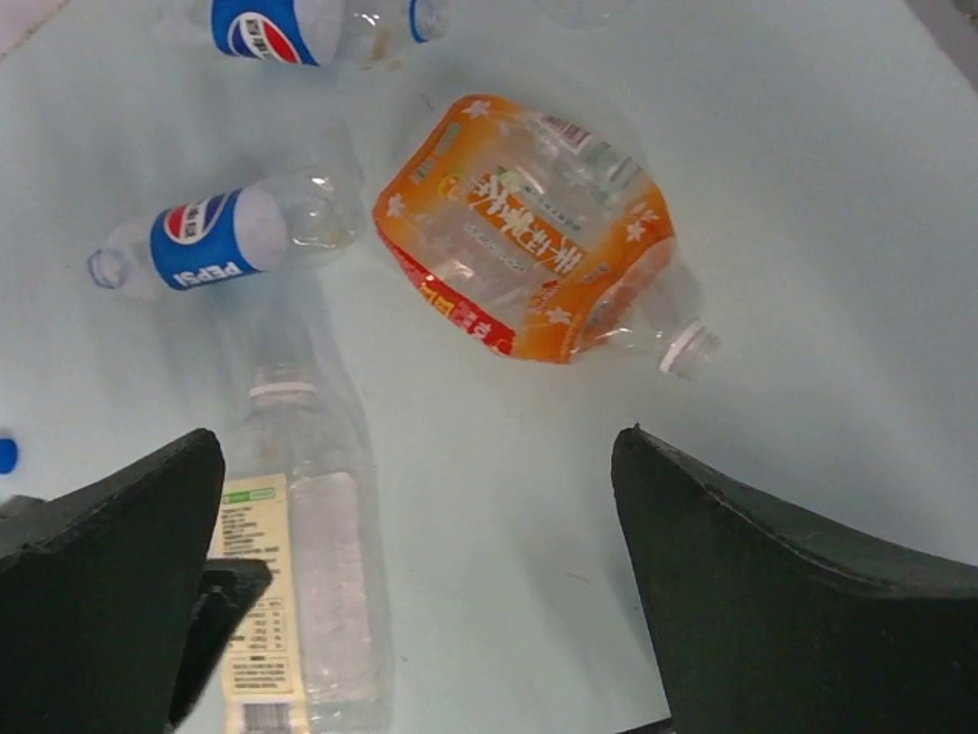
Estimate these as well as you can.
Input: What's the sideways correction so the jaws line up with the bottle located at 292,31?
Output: 3.2 inches to the left.
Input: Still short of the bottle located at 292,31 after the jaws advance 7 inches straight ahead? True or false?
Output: True.
